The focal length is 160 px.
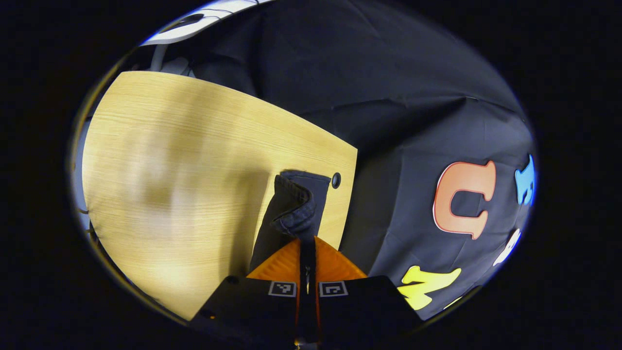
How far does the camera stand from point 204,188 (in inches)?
7.97

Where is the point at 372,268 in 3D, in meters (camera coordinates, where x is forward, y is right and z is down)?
(0.477, 0.249, 0.402)

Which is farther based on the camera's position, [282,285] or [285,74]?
[285,74]

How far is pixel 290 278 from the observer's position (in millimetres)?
77

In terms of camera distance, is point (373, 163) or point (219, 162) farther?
point (373, 163)

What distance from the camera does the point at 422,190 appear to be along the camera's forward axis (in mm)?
426

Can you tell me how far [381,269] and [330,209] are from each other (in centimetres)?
35.9

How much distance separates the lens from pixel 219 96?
18.9 cm

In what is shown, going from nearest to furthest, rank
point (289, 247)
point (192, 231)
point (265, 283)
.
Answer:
point (265, 283)
point (289, 247)
point (192, 231)

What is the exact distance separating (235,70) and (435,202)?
109.4cm

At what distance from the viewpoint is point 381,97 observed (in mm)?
484

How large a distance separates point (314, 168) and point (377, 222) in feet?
1.085

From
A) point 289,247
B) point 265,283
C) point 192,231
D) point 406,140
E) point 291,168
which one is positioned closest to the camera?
point 265,283

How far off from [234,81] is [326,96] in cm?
48.2

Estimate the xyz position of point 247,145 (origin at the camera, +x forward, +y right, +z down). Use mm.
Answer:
(252, -110, -65)

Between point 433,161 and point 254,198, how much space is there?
55.9cm

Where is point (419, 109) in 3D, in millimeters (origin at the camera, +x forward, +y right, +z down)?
(422, 414, -294)

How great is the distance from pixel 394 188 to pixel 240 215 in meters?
0.483

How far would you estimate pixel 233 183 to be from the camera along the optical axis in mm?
243

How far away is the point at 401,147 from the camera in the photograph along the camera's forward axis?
482 millimetres

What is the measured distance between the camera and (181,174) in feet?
0.560

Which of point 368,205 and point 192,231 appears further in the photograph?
point 368,205

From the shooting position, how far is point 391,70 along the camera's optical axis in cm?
35.8
